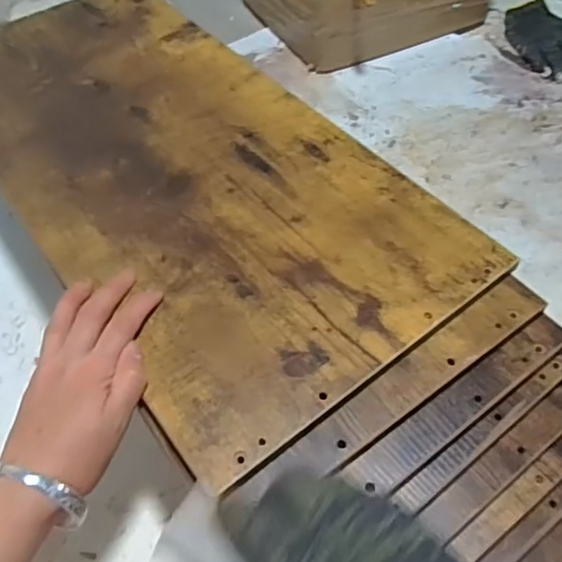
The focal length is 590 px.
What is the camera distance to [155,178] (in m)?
0.491

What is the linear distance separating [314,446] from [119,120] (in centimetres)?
35.4

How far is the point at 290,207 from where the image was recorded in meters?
0.473

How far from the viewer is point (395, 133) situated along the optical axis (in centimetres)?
75.3

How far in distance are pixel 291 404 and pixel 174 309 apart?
10.8cm

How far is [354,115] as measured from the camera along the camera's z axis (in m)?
0.773

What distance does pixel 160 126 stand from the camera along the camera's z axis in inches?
21.11

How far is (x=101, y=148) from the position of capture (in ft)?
1.700

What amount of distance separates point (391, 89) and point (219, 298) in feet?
1.705

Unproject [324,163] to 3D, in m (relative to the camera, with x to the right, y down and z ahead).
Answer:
(0.038, -0.102, 0.504)

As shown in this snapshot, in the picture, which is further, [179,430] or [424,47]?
[424,47]

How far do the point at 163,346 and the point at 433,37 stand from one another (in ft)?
2.357

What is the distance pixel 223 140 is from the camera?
0.523m

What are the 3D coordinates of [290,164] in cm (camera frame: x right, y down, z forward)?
(0.8, -10.1, 50.3)

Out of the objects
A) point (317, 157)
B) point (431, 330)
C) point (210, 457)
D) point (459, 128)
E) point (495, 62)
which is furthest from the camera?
point (495, 62)

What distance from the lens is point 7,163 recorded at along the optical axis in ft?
1.658

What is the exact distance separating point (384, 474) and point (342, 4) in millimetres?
631

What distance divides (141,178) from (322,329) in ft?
0.682

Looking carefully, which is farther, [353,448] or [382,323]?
[382,323]

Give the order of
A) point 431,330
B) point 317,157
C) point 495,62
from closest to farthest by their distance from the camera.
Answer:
point 431,330 → point 317,157 → point 495,62

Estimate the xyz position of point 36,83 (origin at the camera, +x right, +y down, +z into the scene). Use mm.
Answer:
(-251, -203, 582)

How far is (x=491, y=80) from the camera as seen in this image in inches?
32.34

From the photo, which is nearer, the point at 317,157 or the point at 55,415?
the point at 55,415
